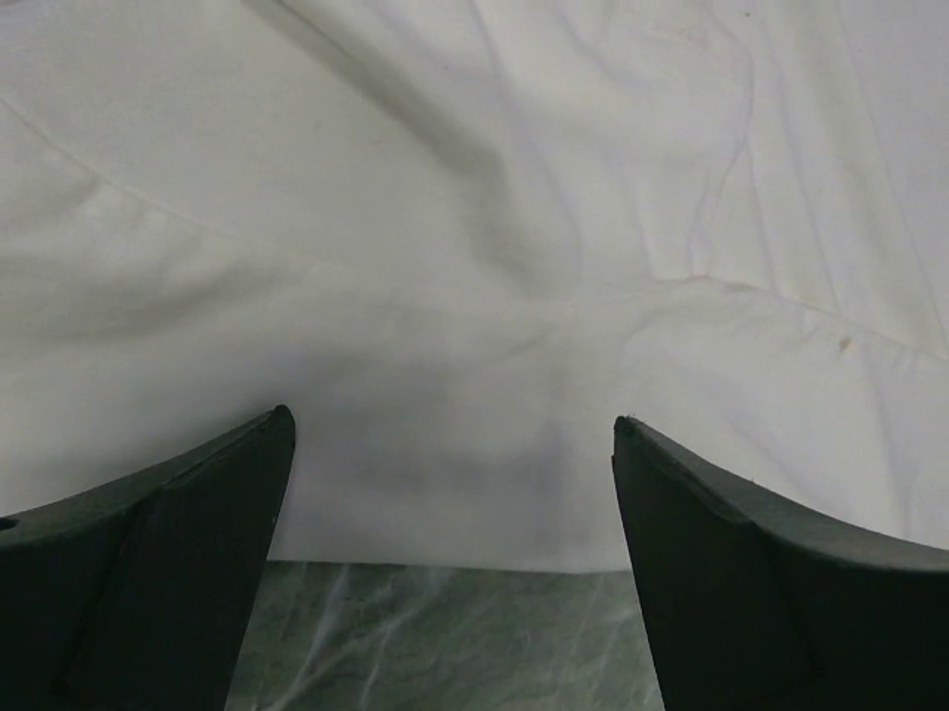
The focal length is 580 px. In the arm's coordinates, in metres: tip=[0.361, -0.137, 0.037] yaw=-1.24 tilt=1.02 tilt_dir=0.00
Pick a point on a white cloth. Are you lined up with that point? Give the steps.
White cloth: at (476, 230)
Going straight down, the gripper lands at: (411, 422)
Offset right in the image ~ 0.020 m
Offset up in the image ~ 0.060 m
Image right, in the arm's axes = (cos(yaw), sin(yaw)) = (cos(-1.24), sin(-1.24)) = (0.325, -0.946)
Image up, in the arm's axes = (-sin(yaw), cos(yaw)) = (0.946, 0.325)
Move = offset right * image right + offset up * image up = 0.020 * (0.325, -0.946) + 0.060 * (0.946, 0.325) = (0.063, 0.001) m
Goal = tip + move = (0.361, -0.137) + (0.063, 0.001) = (0.424, -0.136) m
Length of the move = sqrt(0.063**2 + 0.001**2) = 0.063 m
Lined up (within 0.02 m)? 0.063 >= 0.02, so no
